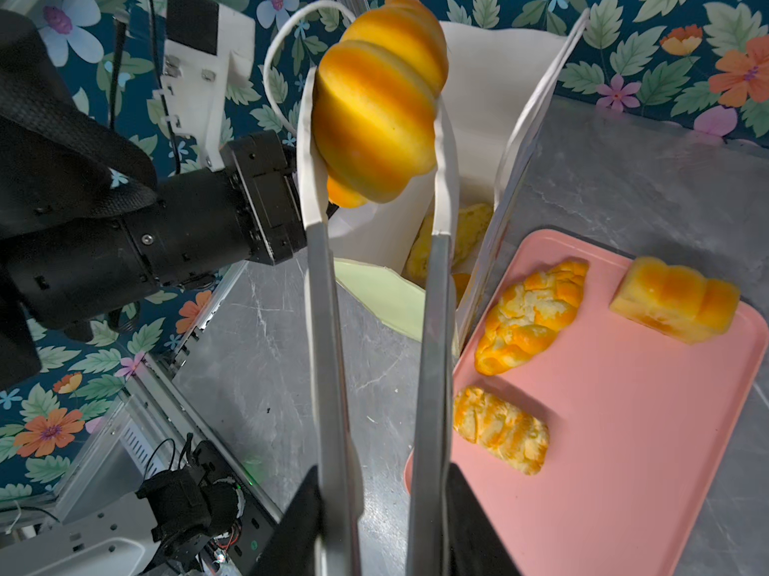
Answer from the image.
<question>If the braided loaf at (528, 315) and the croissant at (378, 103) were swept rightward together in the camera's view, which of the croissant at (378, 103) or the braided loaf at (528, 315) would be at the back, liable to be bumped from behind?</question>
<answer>The croissant.</answer>
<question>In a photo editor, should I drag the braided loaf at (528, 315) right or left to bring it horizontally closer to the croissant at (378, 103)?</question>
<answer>Left.</answer>
